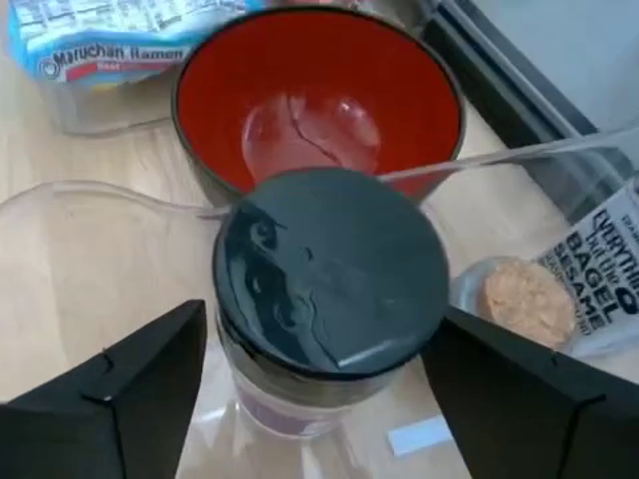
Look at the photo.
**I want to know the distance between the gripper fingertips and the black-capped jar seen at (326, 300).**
3.4 cm

